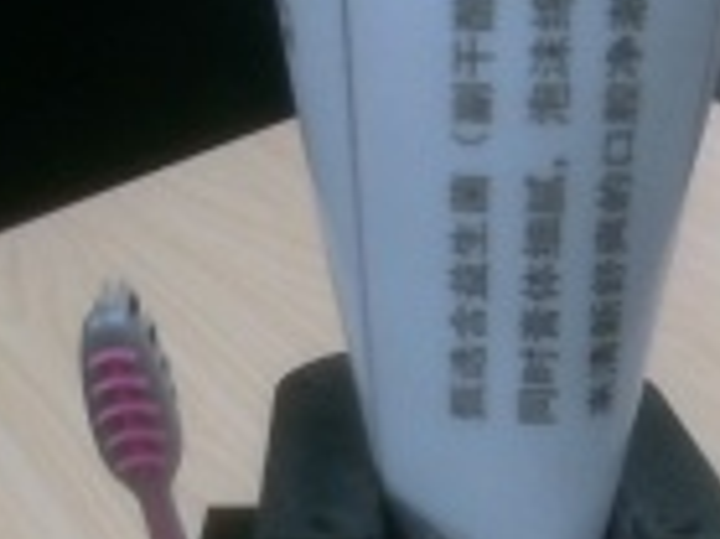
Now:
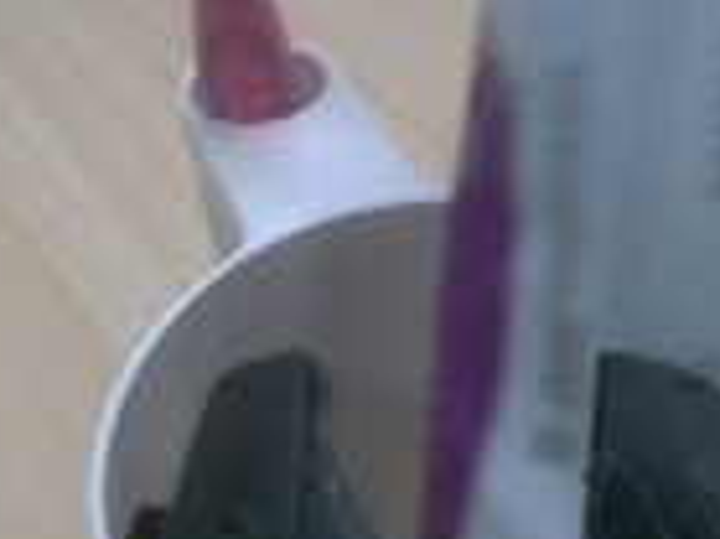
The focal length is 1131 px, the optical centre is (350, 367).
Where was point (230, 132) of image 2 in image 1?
out of view
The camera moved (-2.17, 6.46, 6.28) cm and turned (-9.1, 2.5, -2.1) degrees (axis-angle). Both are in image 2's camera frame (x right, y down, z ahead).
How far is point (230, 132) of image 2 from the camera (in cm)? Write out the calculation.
In image 1: out of view, so can't triangulate
Depth ≈ 15.0 cm
